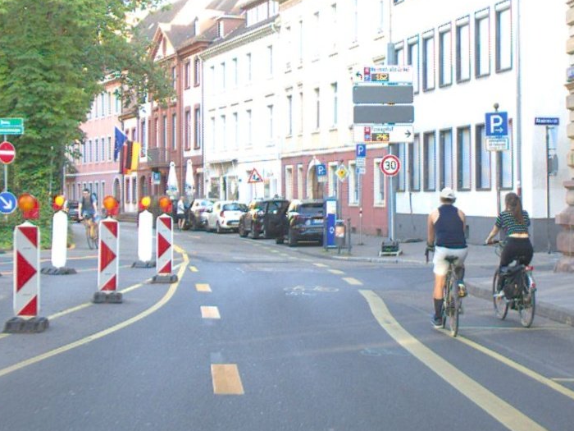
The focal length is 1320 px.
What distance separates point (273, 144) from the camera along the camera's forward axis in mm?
70825

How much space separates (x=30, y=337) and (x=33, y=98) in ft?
83.8

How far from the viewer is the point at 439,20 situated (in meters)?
46.4

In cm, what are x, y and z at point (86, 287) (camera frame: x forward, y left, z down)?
(2229, 336, 115)

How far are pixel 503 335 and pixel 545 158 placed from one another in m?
23.5

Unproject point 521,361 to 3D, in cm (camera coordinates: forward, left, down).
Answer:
(1293, -229, 136)

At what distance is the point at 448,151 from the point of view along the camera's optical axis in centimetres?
4612

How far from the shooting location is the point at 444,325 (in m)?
16.0

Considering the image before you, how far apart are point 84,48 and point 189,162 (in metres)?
27.9

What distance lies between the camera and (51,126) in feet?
132

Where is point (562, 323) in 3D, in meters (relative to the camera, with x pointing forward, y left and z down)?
(17.41, -3.65, 1.35)

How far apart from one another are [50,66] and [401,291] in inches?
816

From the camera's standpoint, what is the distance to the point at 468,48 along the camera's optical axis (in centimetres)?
4345

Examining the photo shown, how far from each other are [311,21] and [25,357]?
51813 millimetres

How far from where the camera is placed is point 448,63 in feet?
151

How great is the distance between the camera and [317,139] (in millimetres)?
62252

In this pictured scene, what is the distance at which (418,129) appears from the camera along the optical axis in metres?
48.7
